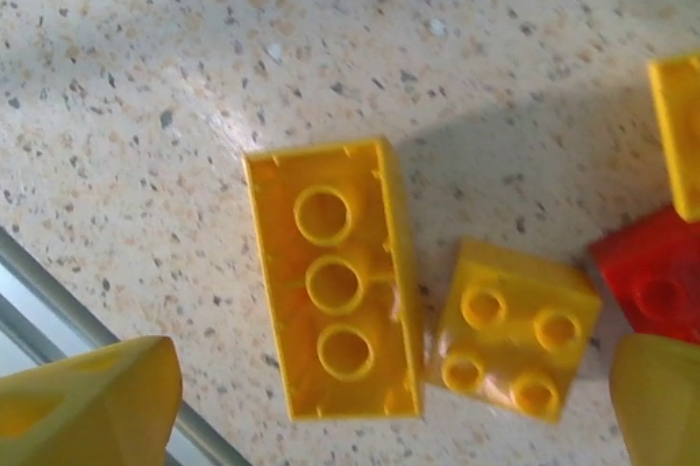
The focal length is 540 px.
1. If a robot told to pick up whichever of the long yellow brick @ (338, 278) or the small yellow brick @ (514, 330) is on the left grabbed the wrong one, which did it grab?
[1] the small yellow brick
[2] the long yellow brick
[1] the small yellow brick
2. The small yellow brick @ (514, 330) gets reached by a sideways scan starting at the image centre if the scan goes which way, left or right?
[1] left
[2] right
[2] right
